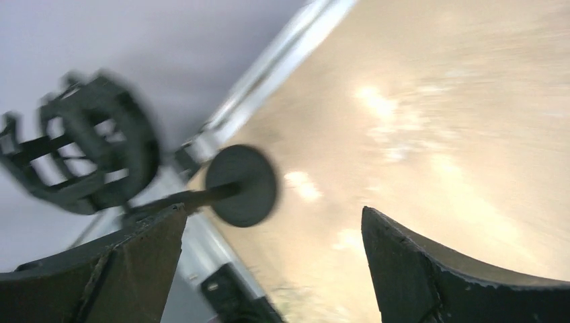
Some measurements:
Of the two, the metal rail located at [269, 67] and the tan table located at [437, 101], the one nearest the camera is the tan table.
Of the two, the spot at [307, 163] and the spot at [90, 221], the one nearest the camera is the spot at [307, 163].
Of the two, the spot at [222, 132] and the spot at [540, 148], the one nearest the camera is the spot at [540, 148].
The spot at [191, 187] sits 420 millimeters from the camera.
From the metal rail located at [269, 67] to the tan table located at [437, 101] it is 203 millimeters.
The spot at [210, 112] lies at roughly 422 millimeters from the camera.
